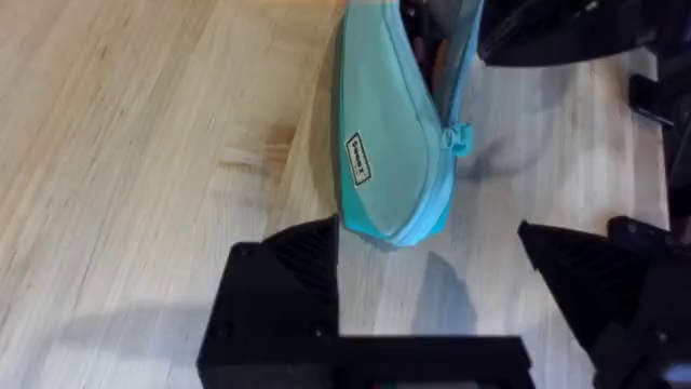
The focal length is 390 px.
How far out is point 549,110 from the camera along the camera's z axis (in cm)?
37.9

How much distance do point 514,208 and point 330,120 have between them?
0.565 ft

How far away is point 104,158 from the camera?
26.3 centimetres

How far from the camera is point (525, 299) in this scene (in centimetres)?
31.2

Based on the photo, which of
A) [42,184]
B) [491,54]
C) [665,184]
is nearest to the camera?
[491,54]

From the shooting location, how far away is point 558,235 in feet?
0.64

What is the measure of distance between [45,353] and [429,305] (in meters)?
0.24

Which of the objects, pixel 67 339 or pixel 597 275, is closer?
pixel 597 275

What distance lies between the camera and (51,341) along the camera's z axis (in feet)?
0.74

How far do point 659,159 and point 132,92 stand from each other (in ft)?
1.60

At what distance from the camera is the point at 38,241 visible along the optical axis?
0.24 meters

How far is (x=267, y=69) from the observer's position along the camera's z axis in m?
0.31

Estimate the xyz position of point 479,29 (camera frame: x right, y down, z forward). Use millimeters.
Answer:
(60, -74, 172)

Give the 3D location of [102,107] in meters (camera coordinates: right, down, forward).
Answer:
(-0.167, -0.063, 0.273)

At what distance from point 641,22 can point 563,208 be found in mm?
252

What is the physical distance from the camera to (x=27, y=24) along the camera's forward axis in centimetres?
27.7

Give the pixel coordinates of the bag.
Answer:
(390, 151)

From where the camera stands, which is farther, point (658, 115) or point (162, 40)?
point (658, 115)
